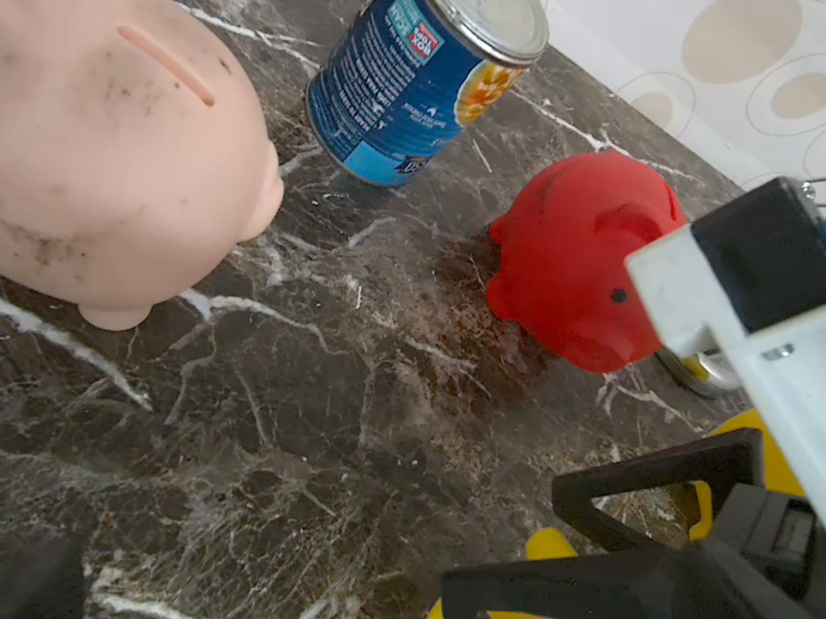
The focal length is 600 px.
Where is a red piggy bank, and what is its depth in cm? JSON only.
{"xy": [597, 205], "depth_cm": 30.8}
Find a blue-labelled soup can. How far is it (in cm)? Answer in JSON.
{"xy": [449, 31], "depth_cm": 26.8}
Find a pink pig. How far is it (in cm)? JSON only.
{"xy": [76, 138], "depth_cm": 16.0}
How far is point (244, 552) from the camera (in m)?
0.23
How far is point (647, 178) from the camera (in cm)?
32.5
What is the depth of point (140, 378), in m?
0.23
